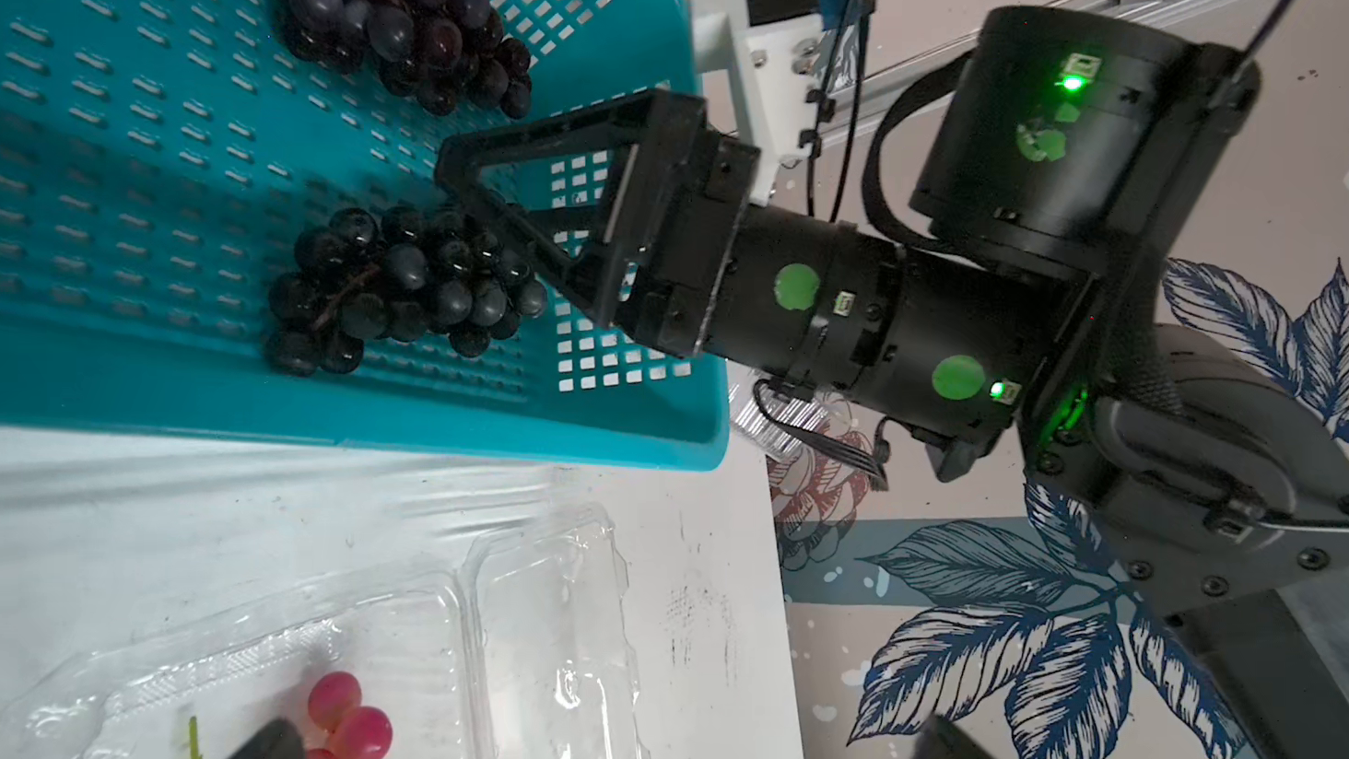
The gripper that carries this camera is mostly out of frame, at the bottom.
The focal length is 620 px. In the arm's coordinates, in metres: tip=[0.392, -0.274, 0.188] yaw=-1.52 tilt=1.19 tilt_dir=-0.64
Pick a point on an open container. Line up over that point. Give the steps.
Open container: pixel (124, 693)
Going straight down, the gripper lands at: (112, 686)
Error right in the picture ≈ 0.003 m
Error up in the picture ≈ -0.002 m
Picture right, in the arm's axes = (cos(yaw), sin(yaw)) = (cos(-1.52), sin(-1.52)) = (0.051, -0.999)
Picture up, in the arm's axes = (-sin(yaw), cos(yaw)) = (0.999, 0.051)
Move = error right · picture right + error up · picture up = 0.003 · (0.051, -0.999) + (-0.002) · (0.999, 0.051) = (-0.002, -0.003) m
Goal = tip + move = (0.392, -0.274) + (-0.002, -0.003) = (0.390, -0.277) m
Distance to move = √((-0.002)² + (-0.003)²) = 0.004 m
Already lined up (within 0.02 m)? 0.004 < 0.02, so yes
